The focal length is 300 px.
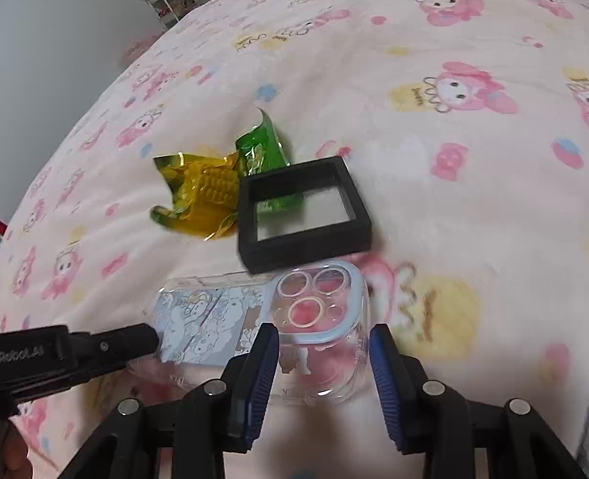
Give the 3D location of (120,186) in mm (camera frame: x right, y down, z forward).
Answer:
(-196, -61, 288)

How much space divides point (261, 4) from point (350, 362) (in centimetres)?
72.2

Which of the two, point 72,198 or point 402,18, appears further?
point 72,198

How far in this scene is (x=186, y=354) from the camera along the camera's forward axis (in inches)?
5.94

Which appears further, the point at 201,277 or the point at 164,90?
the point at 164,90

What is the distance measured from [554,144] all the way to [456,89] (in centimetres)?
9.2

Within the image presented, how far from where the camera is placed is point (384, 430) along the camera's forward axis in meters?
0.106

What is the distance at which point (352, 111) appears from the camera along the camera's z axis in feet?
0.732

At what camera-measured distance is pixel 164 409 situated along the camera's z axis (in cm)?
7.0

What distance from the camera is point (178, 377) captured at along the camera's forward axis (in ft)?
0.506

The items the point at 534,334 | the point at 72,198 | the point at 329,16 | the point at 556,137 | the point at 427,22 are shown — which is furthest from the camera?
the point at 72,198

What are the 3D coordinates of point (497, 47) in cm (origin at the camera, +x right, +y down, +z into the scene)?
(19.7, -20.0, 19.8)

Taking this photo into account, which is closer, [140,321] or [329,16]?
[140,321]

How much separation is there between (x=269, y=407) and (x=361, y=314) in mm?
67

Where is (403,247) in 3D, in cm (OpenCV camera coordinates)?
(5.8, 0.4, 15.2)

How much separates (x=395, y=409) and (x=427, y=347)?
0.060 metres

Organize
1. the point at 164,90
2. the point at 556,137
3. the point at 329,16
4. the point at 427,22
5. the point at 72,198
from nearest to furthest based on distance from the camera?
the point at 556,137, the point at 427,22, the point at 329,16, the point at 72,198, the point at 164,90

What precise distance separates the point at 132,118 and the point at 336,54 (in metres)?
0.330

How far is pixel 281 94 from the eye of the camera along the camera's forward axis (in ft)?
0.820

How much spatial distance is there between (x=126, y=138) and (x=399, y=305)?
396mm

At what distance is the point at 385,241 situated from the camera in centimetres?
15.9

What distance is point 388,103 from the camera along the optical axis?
0.213 m

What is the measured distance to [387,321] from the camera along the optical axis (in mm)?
135
